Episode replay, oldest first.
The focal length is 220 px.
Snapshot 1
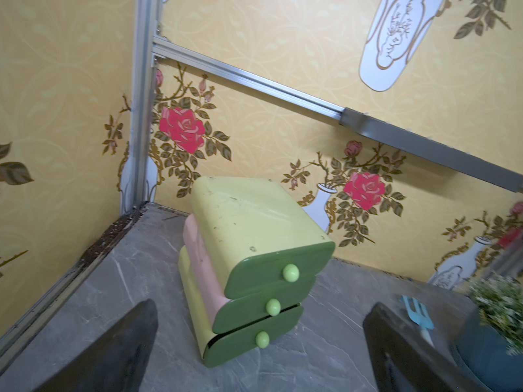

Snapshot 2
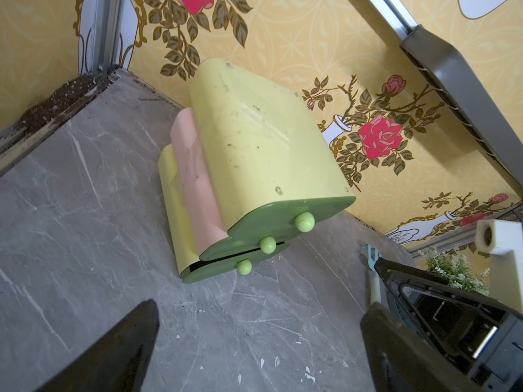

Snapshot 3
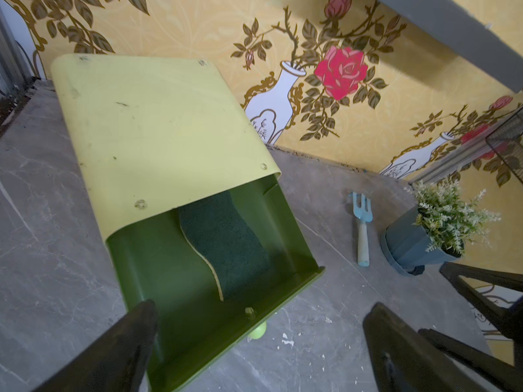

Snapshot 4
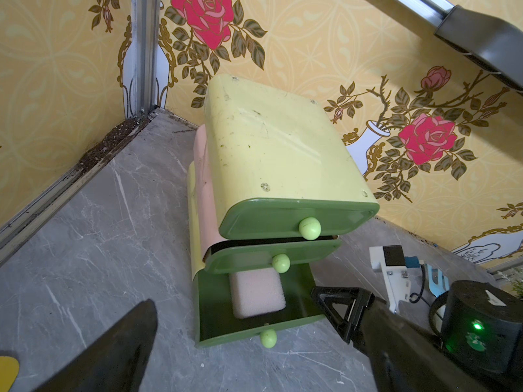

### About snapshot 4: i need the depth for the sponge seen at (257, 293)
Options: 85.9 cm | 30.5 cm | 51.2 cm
30.5 cm

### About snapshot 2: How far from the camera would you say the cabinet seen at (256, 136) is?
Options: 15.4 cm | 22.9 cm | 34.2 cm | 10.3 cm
22.9 cm

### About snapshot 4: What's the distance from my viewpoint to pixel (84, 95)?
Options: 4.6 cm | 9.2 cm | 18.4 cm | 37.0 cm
37.0 cm

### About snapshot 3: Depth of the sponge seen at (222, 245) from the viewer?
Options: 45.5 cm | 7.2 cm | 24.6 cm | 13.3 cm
24.6 cm

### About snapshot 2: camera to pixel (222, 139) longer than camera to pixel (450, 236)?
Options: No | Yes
No

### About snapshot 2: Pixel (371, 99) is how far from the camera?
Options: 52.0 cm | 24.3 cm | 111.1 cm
52.0 cm

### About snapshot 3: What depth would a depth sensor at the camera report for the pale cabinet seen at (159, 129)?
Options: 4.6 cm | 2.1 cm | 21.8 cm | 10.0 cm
21.8 cm

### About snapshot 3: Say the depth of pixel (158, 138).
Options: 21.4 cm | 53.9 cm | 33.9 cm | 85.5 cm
21.4 cm

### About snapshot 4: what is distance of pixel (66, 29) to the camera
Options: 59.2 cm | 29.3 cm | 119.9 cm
29.3 cm

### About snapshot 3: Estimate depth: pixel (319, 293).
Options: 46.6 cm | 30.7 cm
46.6 cm

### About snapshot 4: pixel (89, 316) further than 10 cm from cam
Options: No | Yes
Yes

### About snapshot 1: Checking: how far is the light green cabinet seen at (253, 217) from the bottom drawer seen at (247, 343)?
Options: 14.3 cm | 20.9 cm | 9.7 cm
20.9 cm

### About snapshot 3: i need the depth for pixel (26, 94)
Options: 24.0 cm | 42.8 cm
42.8 cm

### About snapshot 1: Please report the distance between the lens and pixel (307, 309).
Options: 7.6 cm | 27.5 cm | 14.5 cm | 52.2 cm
52.2 cm

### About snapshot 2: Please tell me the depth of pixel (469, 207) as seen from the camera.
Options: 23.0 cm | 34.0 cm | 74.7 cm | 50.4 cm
74.7 cm

